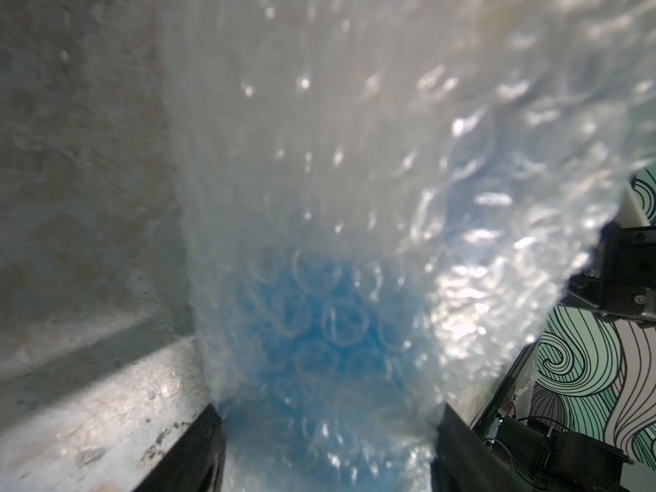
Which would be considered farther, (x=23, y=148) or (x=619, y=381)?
(x=619, y=381)

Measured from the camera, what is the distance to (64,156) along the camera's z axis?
0.267 feet

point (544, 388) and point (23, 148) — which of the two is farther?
point (544, 388)

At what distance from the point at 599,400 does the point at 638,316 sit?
0.59 meters

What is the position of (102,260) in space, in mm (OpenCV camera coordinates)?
(-76, 5, 91)

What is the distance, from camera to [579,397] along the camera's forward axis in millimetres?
613

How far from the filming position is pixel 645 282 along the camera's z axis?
0.20 meters

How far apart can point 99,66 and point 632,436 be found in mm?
941

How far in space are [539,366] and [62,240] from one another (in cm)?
85.8

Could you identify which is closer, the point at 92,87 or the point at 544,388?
the point at 92,87

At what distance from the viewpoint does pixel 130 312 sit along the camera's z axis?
0.10 m

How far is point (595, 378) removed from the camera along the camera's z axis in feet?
1.91

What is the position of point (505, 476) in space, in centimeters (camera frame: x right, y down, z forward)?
(4.1, 4.9, 6.3)

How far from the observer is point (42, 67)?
7.6 cm

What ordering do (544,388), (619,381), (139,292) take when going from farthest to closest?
(544,388), (619,381), (139,292)

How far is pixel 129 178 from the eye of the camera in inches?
3.63

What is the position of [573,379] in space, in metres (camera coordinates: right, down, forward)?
(0.543, 0.277, 0.612)

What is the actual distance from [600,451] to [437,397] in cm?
48.4

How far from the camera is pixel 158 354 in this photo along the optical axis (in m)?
0.11

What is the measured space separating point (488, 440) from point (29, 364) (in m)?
0.53

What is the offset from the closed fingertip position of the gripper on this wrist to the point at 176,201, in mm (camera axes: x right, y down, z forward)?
(-55, -68, 8)

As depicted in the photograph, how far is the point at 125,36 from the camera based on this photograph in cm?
8.6

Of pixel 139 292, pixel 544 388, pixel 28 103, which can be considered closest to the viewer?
pixel 28 103

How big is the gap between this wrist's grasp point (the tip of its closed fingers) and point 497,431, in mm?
471

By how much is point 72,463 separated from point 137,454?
0.02m

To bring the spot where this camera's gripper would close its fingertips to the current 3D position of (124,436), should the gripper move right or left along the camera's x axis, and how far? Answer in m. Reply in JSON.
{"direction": "left", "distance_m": 0.077}

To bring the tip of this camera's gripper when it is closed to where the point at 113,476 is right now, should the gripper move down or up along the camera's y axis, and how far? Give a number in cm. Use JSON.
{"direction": "down", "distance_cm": 3.1}
